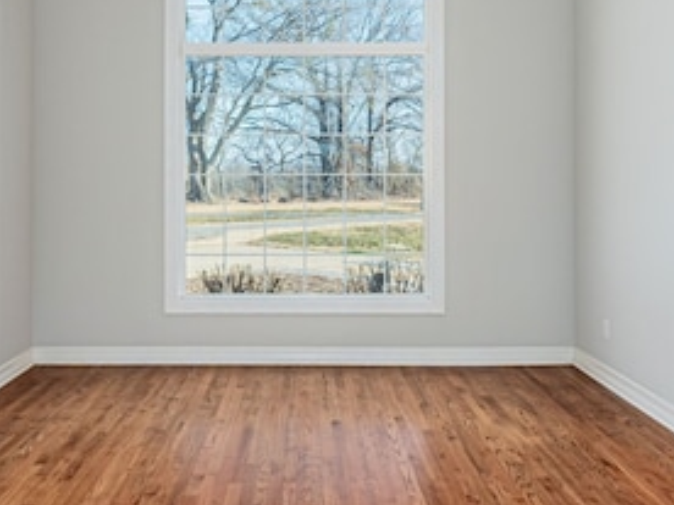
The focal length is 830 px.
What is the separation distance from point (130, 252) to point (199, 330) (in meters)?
0.68

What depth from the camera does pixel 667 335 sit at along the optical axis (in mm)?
4196

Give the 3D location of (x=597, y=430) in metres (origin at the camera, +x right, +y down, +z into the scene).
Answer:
(1.25, 0.85, 4.15)

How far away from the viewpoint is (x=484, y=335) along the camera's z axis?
557 centimetres

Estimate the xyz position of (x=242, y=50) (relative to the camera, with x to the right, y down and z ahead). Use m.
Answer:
(-0.64, -1.37, 5.49)

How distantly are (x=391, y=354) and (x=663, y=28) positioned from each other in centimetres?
261

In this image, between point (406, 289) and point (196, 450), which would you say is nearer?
point (196, 450)

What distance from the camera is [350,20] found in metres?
5.53

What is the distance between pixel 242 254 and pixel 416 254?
46.0 inches

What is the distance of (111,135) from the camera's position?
5.34 metres

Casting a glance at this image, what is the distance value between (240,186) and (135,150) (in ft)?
2.42

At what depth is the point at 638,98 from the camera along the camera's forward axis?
444 centimetres

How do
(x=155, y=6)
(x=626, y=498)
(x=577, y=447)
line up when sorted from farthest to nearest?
(x=155, y=6) → (x=577, y=447) → (x=626, y=498)

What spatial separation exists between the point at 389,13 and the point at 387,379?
2414 mm

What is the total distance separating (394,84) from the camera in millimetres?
5564

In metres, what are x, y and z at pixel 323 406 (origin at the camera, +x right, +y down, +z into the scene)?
(-0.08, 0.81, 4.56)

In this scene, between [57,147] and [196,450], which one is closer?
[196,450]

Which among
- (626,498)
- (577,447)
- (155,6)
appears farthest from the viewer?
(155,6)

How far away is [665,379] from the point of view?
167 inches

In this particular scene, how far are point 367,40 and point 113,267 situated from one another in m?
2.27

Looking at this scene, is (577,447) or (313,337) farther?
(313,337)

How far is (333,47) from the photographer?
18.0 feet

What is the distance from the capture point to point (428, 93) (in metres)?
5.49
